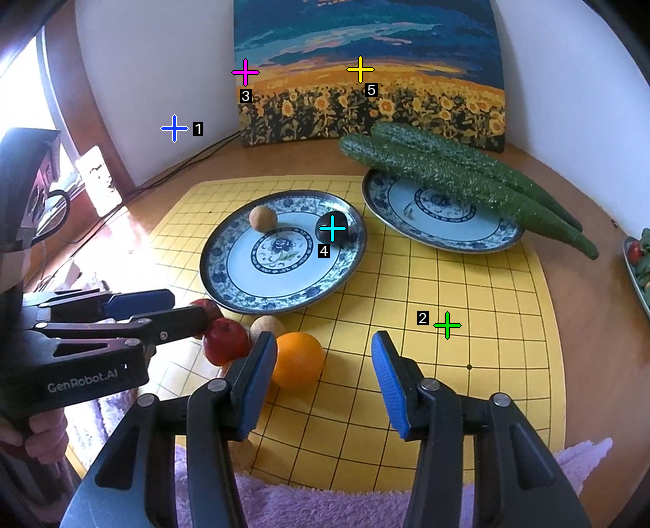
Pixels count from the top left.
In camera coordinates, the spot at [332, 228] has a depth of 19.6 cm.
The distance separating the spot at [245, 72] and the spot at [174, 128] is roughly 20.7 cm.
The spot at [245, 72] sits 34.0 cm from the camera.
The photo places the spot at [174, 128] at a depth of 41.1 cm.
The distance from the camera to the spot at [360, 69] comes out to 31.0 cm.
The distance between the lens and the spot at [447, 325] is 15.6 cm.
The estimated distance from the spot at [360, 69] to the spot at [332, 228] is 32.7 cm.
